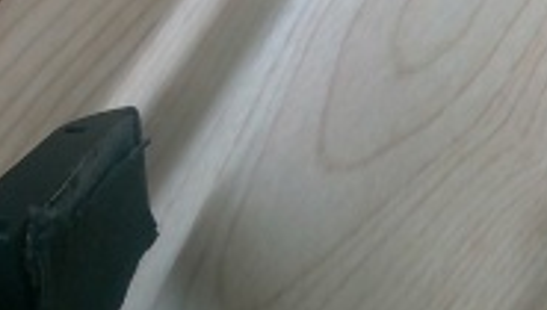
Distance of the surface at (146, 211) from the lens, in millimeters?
Estimated at 105 mm.
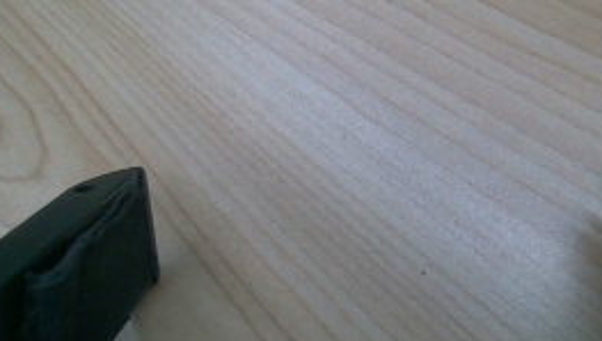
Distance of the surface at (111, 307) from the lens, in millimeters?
Estimated at 74 mm.
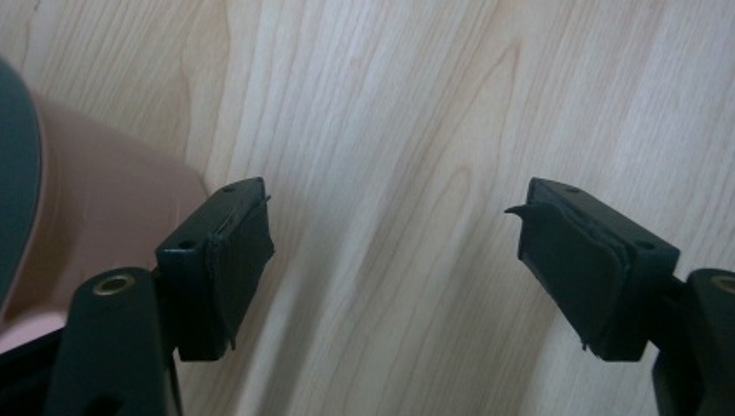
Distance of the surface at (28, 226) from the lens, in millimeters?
Estimated at 78 mm.
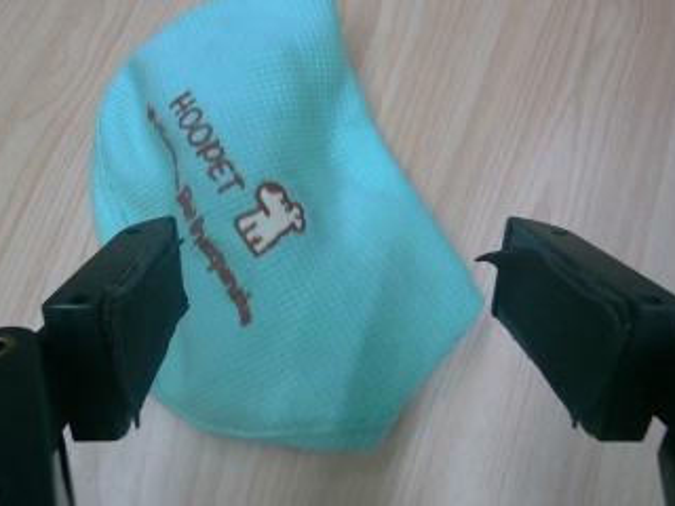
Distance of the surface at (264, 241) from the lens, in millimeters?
Estimated at 153 mm.
